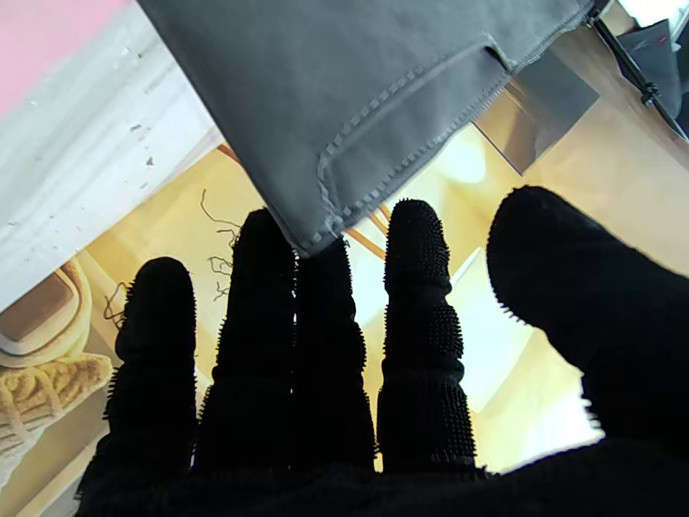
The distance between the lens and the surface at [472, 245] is 66.6 centimeters.
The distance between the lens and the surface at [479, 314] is 64.4 centimeters.
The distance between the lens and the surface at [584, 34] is 94.6 centimeters.
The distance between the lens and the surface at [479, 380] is 61.8 centimeters.
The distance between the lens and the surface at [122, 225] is 50.2 centimeters.
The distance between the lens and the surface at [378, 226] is 61.5 centimeters.
